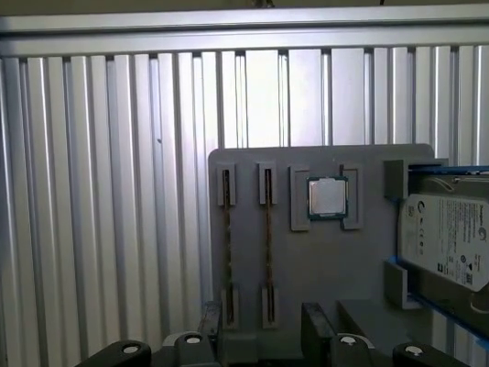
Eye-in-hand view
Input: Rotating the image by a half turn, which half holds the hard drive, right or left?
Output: Left
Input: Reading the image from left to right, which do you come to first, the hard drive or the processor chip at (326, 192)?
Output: The processor chip
